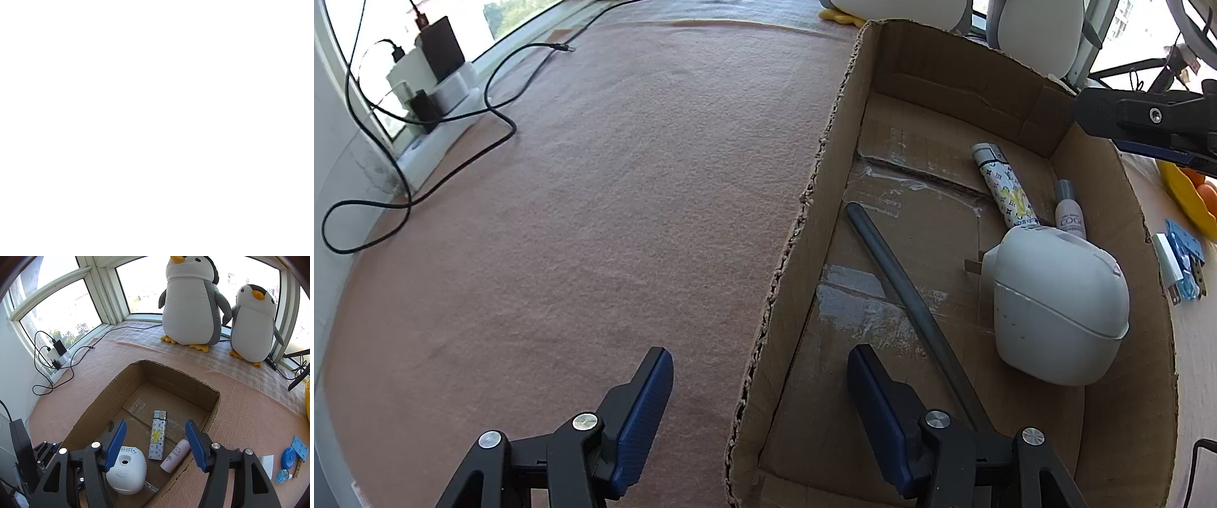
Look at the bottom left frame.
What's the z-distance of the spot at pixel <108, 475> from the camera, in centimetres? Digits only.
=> 11.4
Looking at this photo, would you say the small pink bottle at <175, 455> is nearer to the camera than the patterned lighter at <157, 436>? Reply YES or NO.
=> YES.
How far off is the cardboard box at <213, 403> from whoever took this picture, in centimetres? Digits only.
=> 17.1
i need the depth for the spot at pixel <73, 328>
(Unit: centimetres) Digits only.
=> 41.7
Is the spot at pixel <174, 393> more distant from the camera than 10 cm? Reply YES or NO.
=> YES.
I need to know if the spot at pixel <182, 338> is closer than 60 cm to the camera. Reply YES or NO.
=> YES.
